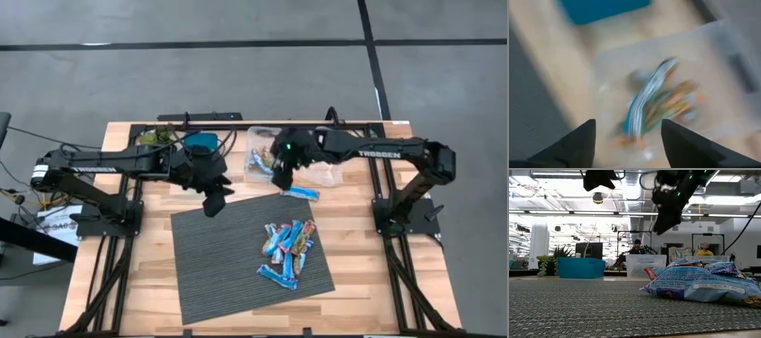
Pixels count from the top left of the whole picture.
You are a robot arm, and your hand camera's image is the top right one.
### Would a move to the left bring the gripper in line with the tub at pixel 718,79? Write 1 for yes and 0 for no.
0

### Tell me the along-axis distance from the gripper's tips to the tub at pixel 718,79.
Approximately 180 millimetres

